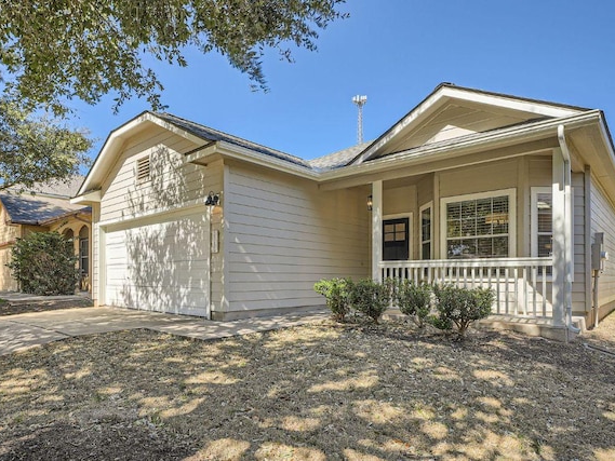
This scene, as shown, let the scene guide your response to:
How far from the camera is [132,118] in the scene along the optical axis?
8.67 m

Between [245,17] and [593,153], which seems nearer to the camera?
[245,17]

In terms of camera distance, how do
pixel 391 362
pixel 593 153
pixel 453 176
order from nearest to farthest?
pixel 391 362
pixel 593 153
pixel 453 176

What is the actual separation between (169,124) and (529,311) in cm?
756

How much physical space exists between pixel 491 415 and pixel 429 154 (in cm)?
445

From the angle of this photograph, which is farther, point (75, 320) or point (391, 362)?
point (75, 320)

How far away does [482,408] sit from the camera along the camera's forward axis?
321cm

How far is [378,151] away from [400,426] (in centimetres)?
622

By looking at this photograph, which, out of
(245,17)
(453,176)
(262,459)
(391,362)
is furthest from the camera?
(453,176)

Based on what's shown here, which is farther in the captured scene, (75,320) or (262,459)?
(75,320)

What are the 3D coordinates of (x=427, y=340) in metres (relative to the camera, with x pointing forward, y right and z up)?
(5.38, 1.68, -1.55)

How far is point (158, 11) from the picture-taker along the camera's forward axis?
5104 millimetres

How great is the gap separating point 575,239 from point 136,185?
30.6 feet

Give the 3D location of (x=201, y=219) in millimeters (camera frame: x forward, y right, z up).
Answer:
(7594, -2071, 211)

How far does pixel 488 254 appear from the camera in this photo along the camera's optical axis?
288 inches

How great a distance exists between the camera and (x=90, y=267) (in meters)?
13.6

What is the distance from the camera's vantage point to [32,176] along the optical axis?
10.9 m

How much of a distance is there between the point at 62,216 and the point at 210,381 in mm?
13359

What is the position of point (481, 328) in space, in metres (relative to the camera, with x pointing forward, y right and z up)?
(6.18, 2.81, -1.59)

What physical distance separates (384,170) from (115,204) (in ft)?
22.6

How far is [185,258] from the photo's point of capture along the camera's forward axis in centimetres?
789

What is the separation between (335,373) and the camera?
13.1ft

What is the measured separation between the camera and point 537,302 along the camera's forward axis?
6.83 m
